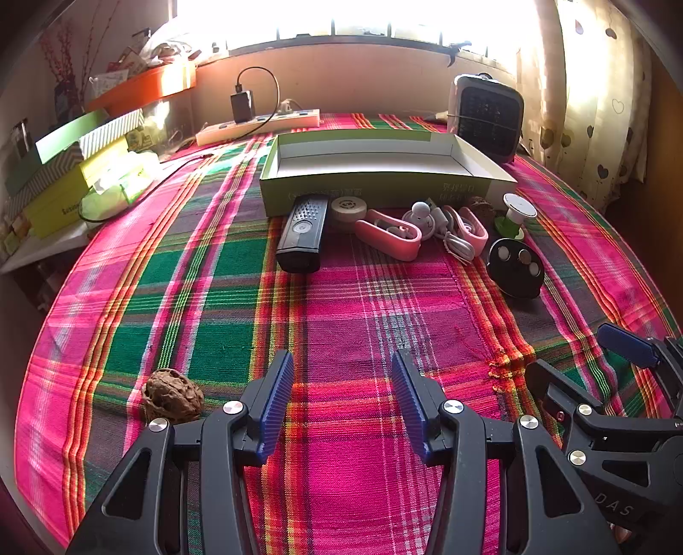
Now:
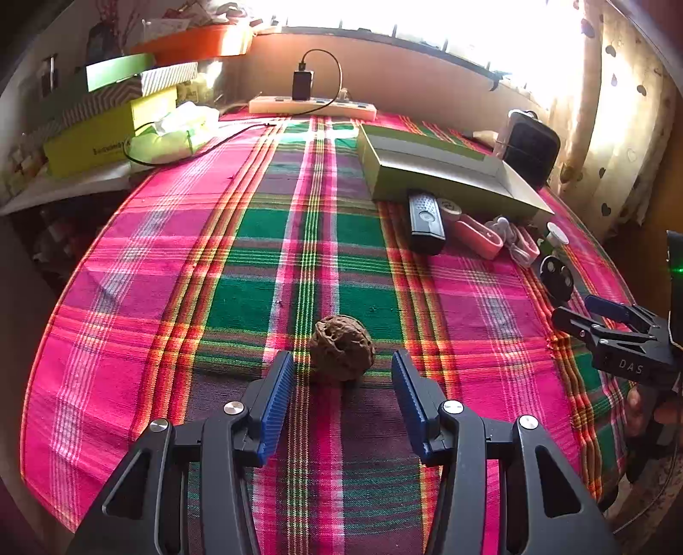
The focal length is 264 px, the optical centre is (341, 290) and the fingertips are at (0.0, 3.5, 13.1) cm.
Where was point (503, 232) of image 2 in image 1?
[430, 220]
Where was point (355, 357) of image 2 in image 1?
[170, 408]
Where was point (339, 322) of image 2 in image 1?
[154, 377]
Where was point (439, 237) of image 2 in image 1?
[309, 250]
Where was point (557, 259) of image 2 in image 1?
[515, 241]
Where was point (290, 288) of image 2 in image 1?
[161, 332]
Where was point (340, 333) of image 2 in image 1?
[151, 389]
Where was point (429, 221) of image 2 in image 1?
[302, 232]
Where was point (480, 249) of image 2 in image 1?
[389, 250]
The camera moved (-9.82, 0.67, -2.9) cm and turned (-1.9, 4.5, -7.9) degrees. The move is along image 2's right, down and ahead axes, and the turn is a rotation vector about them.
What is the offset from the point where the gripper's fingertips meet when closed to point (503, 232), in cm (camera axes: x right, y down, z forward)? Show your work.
Match in image 1: (430, 220)
Lens distortion: too large to triangulate
Estimated depth: about 21.2 cm
Right of the camera: about 15.5 cm
Down from the camera: about -5.5 cm
From the fingertips = (right, down, depth) - fingertips = (15.5, -5.5, 21.2) - (0.0, 3.5, 13.1) = (15.5, -9.0, 8.1) cm
If I closed now, would that point be between the fingertips? no
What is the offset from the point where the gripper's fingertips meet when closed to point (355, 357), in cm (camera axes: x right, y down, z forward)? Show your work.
Match in image 1: (170, 408)
Lens distortion: too large to triangulate
Estimated depth: about 11.4 cm
Right of the camera = (x - centre x) * depth / focal length = (355 - 341) * 11.4 / 264 = 0.6 cm
Down from the camera = (y - centre y) * depth / focal length = (357 - 290) * 11.4 / 264 = 2.9 cm
From the fingertips = (right, down, depth) - fingertips = (0.6, 2.9, 11.4) - (0.0, 3.5, 13.1) = (0.6, -0.6, -1.7) cm
If I closed now, would that point be between the fingertips? yes
